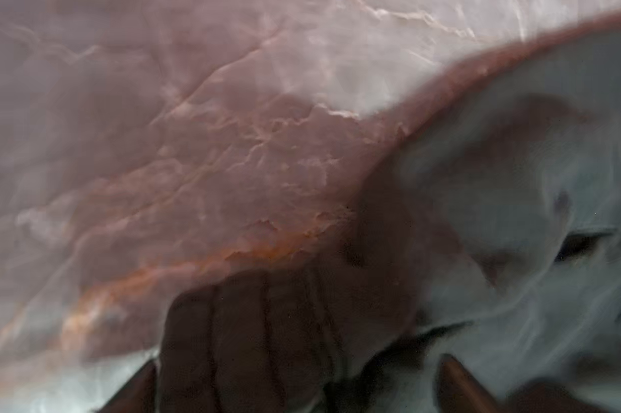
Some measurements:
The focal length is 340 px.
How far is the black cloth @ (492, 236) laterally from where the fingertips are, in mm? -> Close to 71 millimeters to the right.
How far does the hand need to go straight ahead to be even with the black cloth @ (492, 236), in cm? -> 3.9 centimeters more.
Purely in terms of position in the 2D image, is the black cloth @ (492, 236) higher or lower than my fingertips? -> The black cloth @ (492, 236) is higher in the 2D image.
